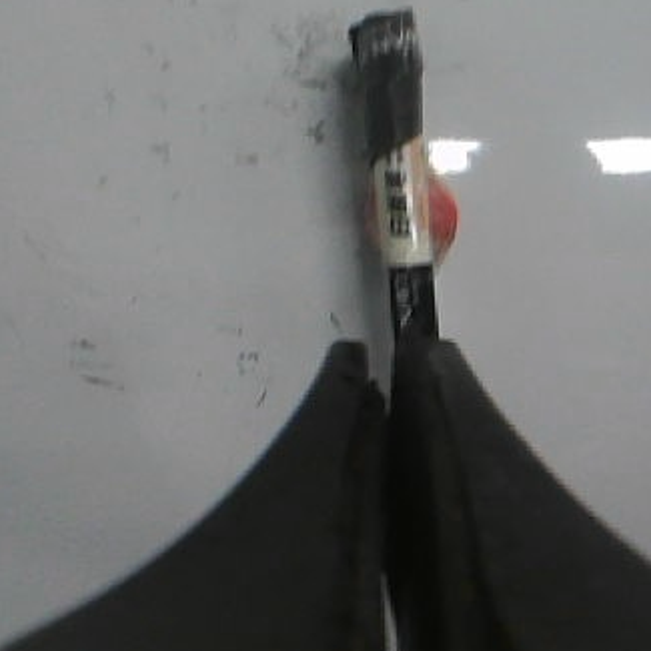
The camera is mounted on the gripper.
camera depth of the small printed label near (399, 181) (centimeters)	29.7
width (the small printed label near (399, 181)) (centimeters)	1.6
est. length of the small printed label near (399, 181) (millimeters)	36
